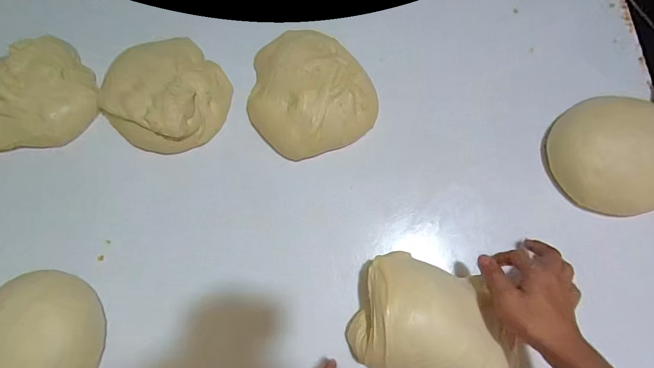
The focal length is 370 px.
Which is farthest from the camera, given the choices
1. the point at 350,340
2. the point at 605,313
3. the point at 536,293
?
the point at 605,313

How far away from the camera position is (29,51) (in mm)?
592

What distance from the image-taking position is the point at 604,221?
0.542 meters

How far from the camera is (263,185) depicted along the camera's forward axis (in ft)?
2.714

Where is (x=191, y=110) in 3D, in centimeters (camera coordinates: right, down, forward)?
(-20.7, -11.2, 56.2)

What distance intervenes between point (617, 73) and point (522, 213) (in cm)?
29.5

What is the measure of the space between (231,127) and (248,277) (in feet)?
1.078

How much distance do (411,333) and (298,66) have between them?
0.403 metres

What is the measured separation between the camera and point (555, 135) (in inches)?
21.79

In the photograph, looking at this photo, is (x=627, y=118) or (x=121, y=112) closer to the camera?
(x=627, y=118)

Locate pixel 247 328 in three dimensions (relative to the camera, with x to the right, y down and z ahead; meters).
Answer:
(-0.115, 0.208, 0.531)

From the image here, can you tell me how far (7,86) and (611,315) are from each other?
0.995m

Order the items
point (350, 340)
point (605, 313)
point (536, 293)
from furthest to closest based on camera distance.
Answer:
point (605, 313)
point (350, 340)
point (536, 293)

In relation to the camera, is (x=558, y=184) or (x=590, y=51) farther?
(x=590, y=51)

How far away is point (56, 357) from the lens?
485mm

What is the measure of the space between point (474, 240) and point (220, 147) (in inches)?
21.20

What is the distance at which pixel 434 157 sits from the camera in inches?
25.67

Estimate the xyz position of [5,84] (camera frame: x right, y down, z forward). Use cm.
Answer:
(-50.9, -15.8, 58.4)

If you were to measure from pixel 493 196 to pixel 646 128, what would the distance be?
21.1 centimetres

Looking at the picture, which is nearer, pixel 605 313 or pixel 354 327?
pixel 354 327

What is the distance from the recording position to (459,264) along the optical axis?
21.44 inches

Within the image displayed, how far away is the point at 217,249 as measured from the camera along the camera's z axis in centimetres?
80.6

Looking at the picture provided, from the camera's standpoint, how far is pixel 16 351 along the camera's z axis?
1.503ft
